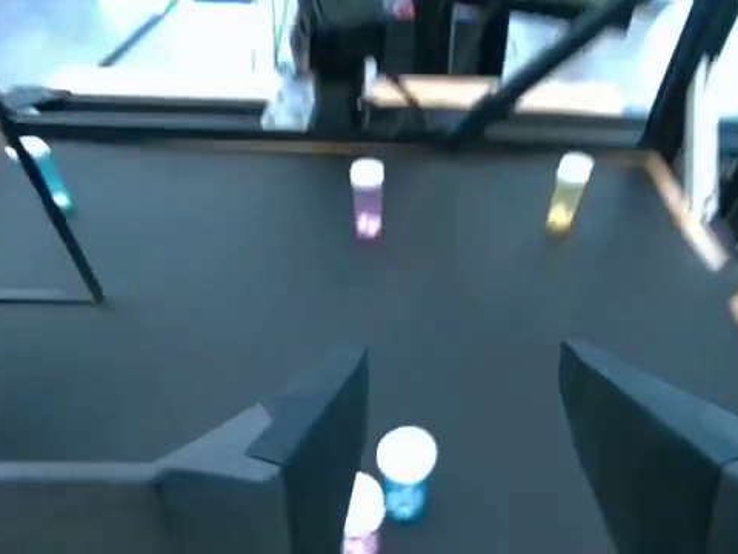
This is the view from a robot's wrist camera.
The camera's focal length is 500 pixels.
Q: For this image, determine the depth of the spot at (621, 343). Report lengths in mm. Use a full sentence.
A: The picture puts the spot at (621, 343) at a depth of 361 millimetres.
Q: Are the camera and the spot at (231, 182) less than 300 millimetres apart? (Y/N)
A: N
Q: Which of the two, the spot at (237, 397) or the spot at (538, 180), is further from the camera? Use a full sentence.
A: When the spot at (237, 397) and the spot at (538, 180) are compared by camera distance, the farther is the spot at (538, 180).
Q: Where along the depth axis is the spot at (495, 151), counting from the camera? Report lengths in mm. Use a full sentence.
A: The camera depth at the spot at (495, 151) is 558 millimetres.
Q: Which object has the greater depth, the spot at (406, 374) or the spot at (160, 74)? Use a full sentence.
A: For the spot at (406, 374) versus the spot at (160, 74), the deeper object is the spot at (160, 74).
